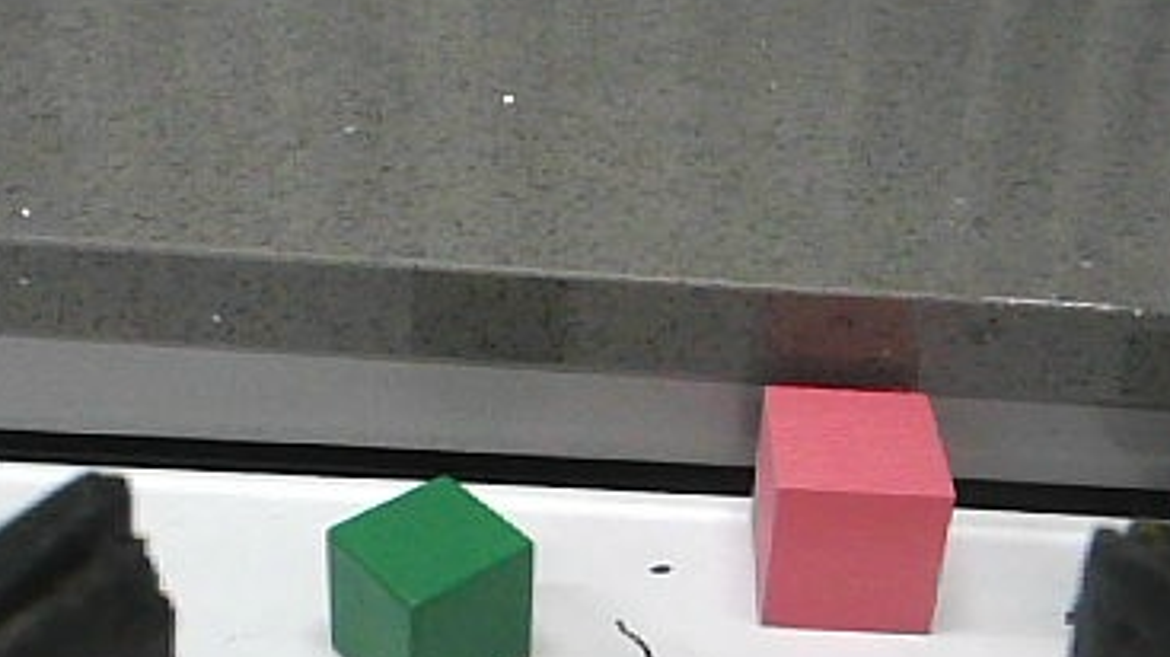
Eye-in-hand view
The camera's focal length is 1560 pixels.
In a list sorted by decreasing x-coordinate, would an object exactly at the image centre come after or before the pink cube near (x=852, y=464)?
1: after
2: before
1
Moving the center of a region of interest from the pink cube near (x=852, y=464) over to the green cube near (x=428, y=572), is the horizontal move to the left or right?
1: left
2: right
1
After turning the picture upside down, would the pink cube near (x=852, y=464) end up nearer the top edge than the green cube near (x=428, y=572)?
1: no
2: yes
1
